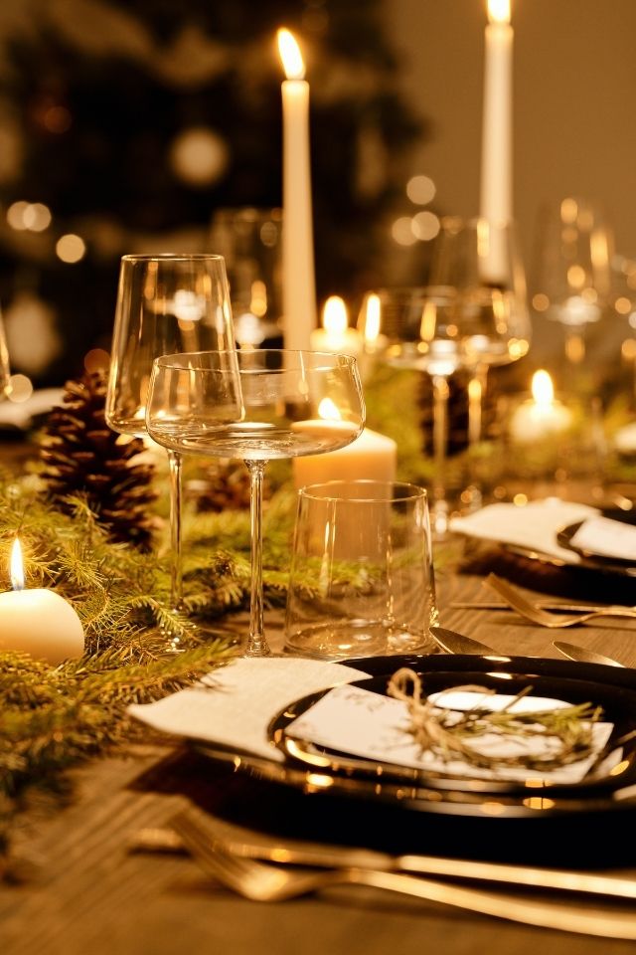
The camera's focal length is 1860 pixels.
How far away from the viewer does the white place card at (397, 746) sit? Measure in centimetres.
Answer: 88.8 cm.
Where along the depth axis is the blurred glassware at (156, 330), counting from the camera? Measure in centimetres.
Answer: 116.9 cm.
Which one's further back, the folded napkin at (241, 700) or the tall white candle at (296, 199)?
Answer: The tall white candle.
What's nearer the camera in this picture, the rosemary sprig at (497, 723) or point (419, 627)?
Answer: The rosemary sprig at (497, 723).
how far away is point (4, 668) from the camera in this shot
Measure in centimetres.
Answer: 97.2 cm.
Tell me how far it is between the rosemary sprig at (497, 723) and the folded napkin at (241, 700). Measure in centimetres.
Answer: 13.0 cm.
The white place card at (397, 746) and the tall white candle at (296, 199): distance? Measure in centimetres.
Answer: 62.4 cm.
